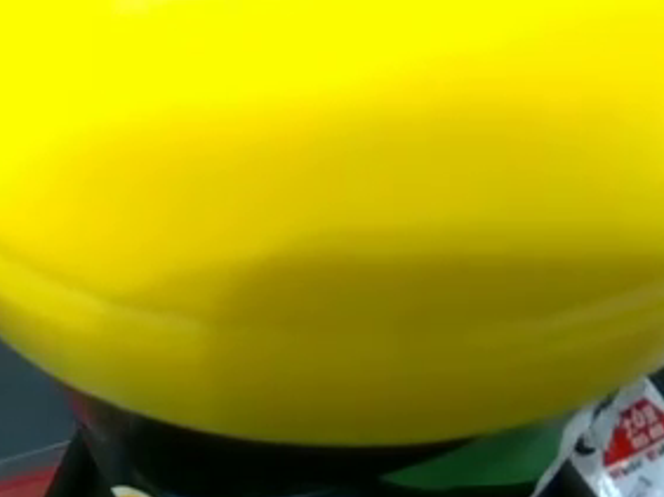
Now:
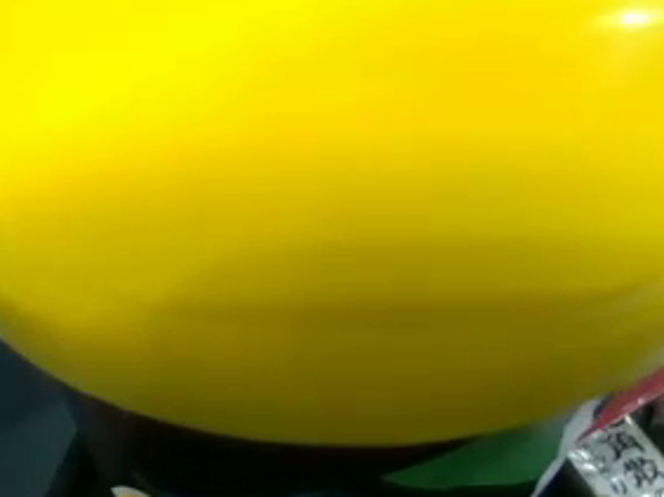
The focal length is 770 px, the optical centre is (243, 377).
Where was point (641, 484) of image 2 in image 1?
out of view
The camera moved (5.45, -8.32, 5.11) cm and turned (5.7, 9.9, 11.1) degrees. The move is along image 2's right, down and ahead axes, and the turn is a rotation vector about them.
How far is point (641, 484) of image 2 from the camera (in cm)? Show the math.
In image 1: out of view, so can't triangulate
Depth ~ 78.9 cm
